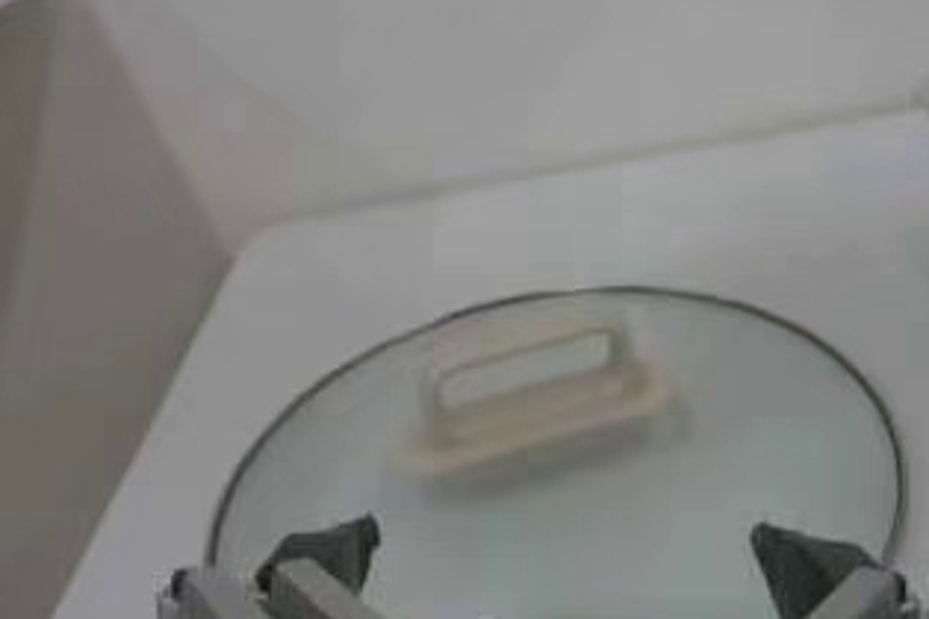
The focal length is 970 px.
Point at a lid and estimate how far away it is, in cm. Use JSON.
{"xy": [570, 437], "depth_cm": 42.1}
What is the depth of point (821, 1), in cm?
63.2
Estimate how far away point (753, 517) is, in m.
0.363
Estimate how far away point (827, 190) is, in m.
0.580
